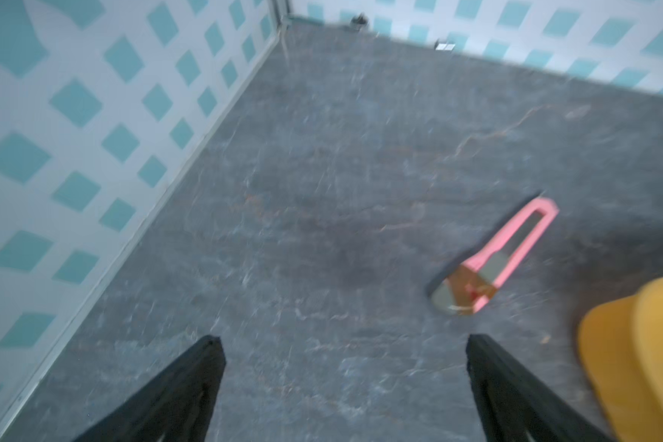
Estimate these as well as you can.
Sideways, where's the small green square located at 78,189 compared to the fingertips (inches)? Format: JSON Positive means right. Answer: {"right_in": -10.1}
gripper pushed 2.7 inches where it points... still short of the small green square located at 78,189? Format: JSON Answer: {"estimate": true}
